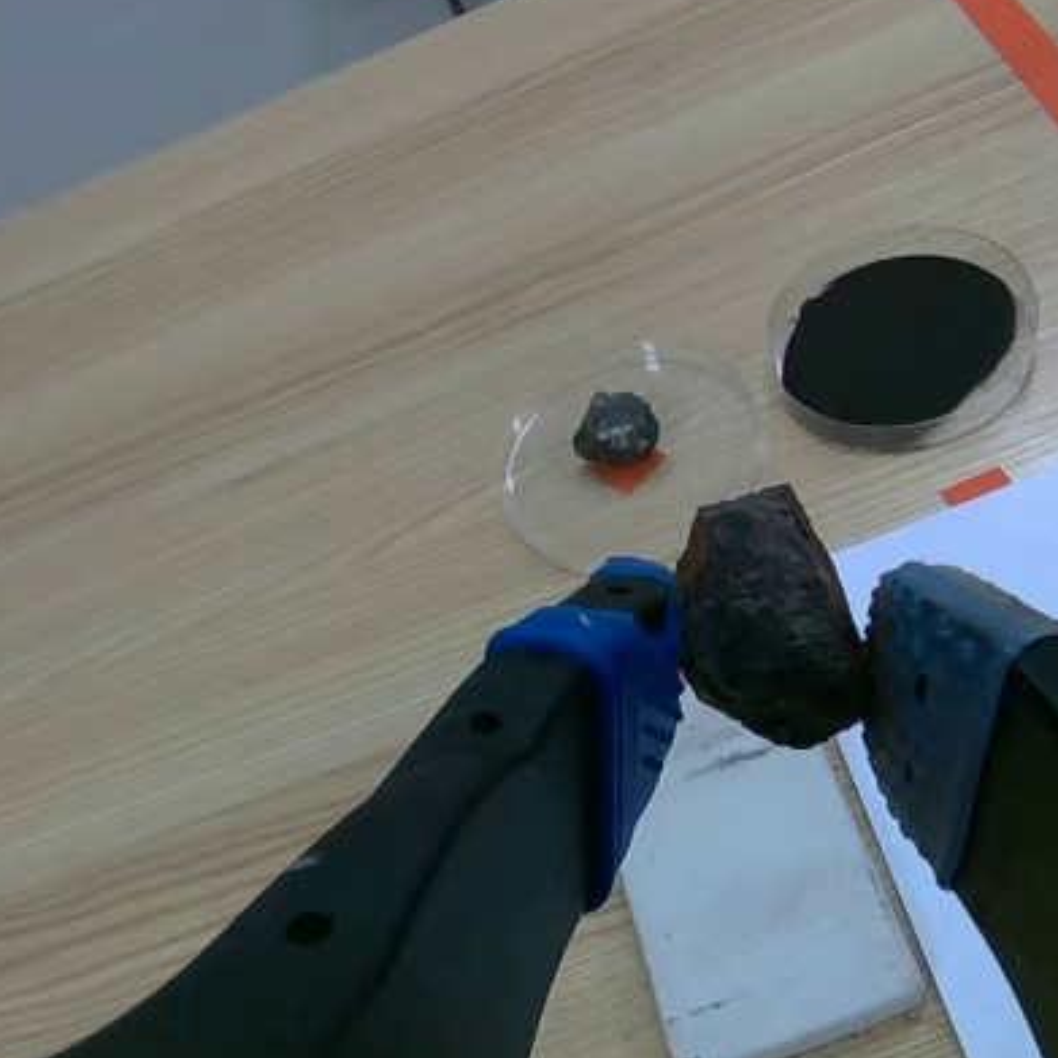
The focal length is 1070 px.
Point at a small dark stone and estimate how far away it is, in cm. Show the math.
Location: (775, 656)
Edge pixels: (684, 655), (843, 593)
Span in pixels = √((843 − 684)² + (655 − 593)²) = 171 px
True span ≈ 2.3 cm
Depth = focal length × true span / span in pixels = 1070 × 2.3 / 171 = 14.4 cm
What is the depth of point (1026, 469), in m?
0.323
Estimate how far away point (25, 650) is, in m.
0.397
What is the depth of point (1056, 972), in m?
0.109
